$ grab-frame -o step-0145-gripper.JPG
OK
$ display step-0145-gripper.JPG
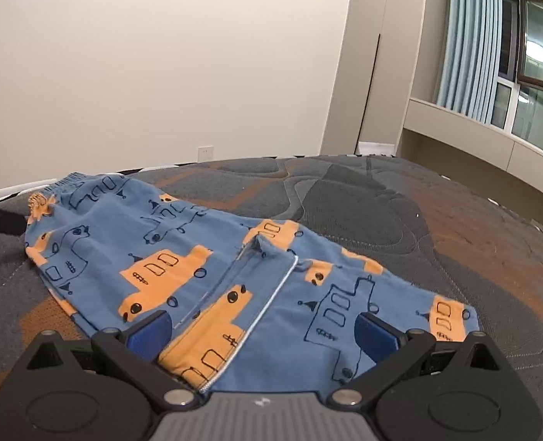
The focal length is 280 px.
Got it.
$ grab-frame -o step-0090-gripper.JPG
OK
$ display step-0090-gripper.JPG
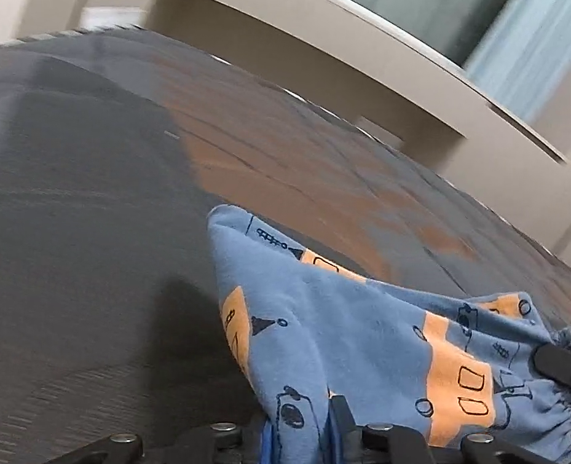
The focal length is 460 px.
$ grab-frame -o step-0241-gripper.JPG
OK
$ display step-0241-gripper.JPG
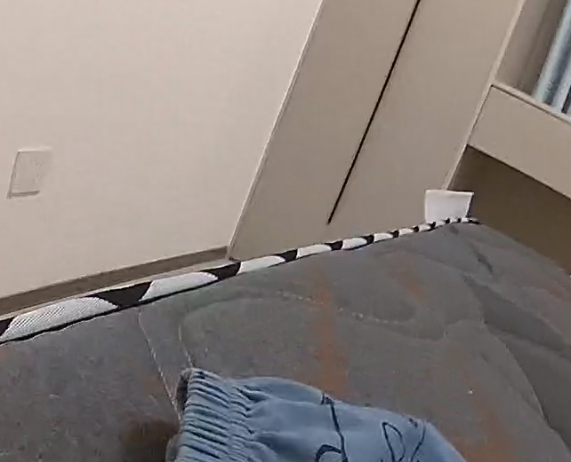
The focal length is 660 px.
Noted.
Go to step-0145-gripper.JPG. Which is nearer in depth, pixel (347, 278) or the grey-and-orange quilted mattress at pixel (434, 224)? Pixel (347, 278)
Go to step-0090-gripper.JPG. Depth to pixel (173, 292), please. Roughly 30.0 centimetres
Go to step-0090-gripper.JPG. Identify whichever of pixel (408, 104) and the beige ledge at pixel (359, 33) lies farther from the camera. Pixel (408, 104)
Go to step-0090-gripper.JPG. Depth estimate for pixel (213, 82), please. Roughly 92.5 centimetres
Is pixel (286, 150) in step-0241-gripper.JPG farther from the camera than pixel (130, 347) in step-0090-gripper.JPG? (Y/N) Y
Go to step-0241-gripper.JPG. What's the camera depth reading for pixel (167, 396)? Roughly 25.7 centimetres
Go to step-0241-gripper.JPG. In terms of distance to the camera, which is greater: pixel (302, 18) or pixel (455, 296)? Pixel (302, 18)
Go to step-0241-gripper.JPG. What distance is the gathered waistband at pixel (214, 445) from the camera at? Roughly 18.6 centimetres
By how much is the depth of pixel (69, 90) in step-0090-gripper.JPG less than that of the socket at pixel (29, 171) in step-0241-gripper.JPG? 76.6 centimetres
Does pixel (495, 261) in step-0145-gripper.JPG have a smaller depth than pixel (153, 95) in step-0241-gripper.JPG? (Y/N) Y
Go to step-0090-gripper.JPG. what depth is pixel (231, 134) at Roughly 66.8 centimetres
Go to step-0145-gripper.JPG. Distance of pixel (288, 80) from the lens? Roughly 157.7 centimetres
